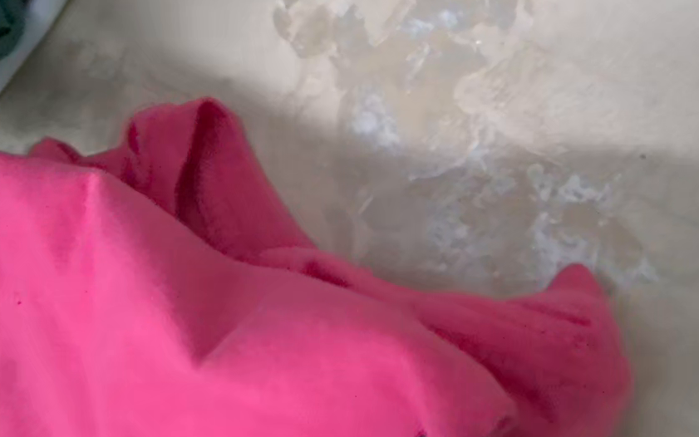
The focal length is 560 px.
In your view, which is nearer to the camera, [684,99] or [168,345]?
[684,99]

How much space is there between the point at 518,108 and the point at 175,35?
163 millimetres

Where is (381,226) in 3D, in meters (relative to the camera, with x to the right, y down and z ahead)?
(0.011, 0.002, 0.170)

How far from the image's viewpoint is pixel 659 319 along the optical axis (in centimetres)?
11.9

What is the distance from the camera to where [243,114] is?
8.49 inches

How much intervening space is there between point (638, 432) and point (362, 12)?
14.2 centimetres

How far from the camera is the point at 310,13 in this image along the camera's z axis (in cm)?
20.2

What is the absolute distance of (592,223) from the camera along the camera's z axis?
13.1cm

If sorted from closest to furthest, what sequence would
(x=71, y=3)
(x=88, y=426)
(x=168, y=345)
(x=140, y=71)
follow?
(x=168, y=345)
(x=88, y=426)
(x=140, y=71)
(x=71, y=3)

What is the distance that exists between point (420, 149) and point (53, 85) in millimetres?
224

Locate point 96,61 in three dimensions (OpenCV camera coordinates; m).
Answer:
(-0.117, -0.072, 0.285)

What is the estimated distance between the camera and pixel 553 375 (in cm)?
12.1

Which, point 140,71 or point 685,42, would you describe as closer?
point 685,42

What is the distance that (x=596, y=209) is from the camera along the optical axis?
0.131m

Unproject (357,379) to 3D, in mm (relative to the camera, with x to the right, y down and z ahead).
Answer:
(3, 30, 119)

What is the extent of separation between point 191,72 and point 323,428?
15.9 centimetres

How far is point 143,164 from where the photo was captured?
0.224m

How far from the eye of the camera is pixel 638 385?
0.121 m

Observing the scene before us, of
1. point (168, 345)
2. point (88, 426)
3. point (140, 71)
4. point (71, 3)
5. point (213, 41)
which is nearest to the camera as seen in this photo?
point (168, 345)

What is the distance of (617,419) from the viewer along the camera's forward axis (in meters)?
0.121

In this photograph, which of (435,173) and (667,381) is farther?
(435,173)

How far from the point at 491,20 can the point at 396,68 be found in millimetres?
34

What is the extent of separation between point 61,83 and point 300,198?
176 mm
